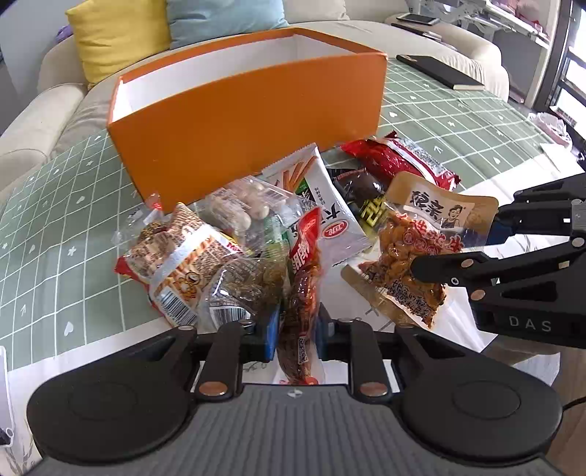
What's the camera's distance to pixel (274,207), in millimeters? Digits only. 217
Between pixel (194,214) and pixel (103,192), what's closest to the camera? pixel (194,214)
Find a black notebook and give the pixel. (439,71)
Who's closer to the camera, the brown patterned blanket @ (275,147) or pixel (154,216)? not in the image
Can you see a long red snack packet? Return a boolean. true
